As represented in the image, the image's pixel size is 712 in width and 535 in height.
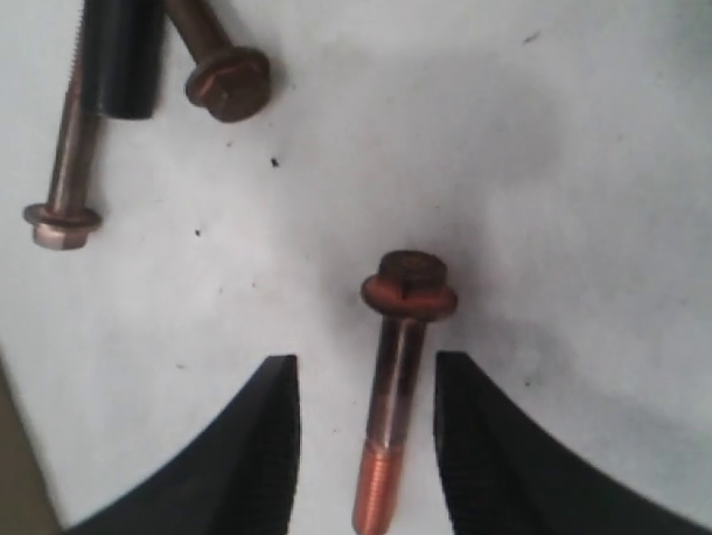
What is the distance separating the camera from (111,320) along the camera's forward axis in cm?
19.4

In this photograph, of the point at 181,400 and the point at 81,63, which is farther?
the point at 181,400

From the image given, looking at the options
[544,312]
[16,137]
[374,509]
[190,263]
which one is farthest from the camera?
[16,137]

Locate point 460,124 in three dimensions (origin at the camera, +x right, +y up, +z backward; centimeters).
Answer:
(2.3, 3.2, -12.7)

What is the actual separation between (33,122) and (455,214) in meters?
0.146

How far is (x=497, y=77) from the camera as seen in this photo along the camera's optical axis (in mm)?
121

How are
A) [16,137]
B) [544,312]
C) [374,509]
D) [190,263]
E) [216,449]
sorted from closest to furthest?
[216,449] < [544,312] < [374,509] < [190,263] < [16,137]

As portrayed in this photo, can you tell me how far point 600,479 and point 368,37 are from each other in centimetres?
10.2

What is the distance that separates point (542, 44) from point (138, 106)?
10.4 centimetres

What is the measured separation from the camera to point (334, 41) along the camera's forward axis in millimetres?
136

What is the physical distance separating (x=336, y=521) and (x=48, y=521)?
0.402 feet

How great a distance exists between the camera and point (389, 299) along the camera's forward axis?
0.421ft

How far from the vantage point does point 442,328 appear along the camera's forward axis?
0.460ft

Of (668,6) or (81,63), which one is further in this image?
(81,63)

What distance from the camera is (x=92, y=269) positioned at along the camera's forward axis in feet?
0.632

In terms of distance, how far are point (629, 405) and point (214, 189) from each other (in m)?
0.117

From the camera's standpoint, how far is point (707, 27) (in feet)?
0.338

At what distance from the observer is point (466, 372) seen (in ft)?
0.346

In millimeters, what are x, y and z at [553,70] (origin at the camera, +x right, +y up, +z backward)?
(40, 40, -116)

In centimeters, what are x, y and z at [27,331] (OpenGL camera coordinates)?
(-12.1, -2.3, -21.6)

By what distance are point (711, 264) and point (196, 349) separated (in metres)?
0.138

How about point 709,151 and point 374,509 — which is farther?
point 374,509

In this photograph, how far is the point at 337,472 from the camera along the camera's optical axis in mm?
165
